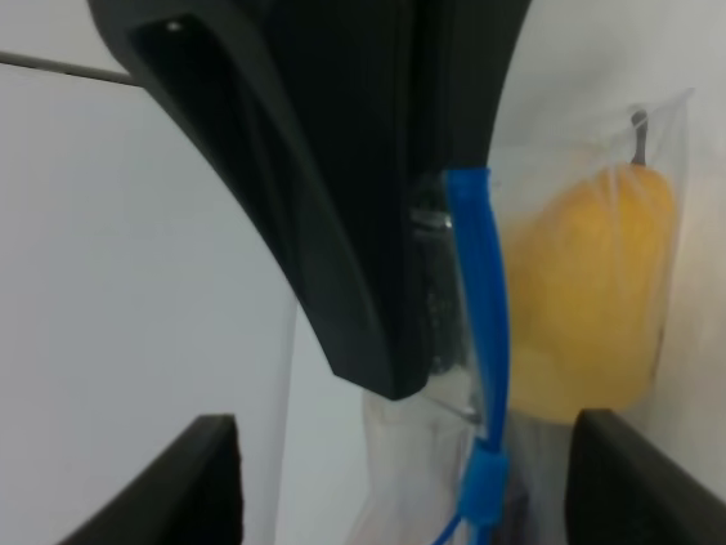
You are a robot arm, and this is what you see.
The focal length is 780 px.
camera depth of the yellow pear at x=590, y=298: 243 mm
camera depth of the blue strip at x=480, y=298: 114 mm
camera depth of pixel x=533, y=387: 256 mm
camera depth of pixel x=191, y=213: 558 mm
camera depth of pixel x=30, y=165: 528 mm
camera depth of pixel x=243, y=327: 570 mm
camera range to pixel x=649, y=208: 256 mm
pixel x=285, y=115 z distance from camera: 99 mm
